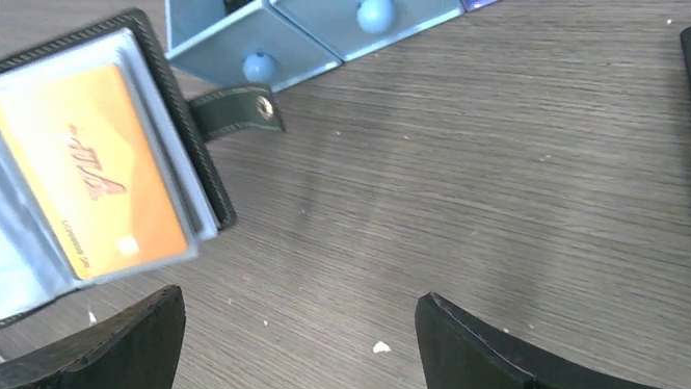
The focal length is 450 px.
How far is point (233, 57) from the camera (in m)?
0.256
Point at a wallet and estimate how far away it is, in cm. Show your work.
Location: (44, 189)
Edge pixels: (16, 53), (104, 282)
Span in pixels = √((104 - 16)² + (282 - 53)²) = 245 px
True span ≈ 10.0 cm
Distance = focal length · true span / span in pixels = 450 · 10.0 / 245 = 18.4 cm
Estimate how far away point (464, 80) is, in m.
0.237
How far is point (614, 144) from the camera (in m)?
0.200
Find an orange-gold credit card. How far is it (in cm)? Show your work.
Location: (68, 122)
Edge pixels: (50, 81), (126, 267)
Span in pixels = √((126 - 50)² + (267 - 81)²) = 201 px
True span ≈ 8.2 cm
Distance = focal length · true span / span in pixels = 450 · 8.2 / 201 = 18.4 cm
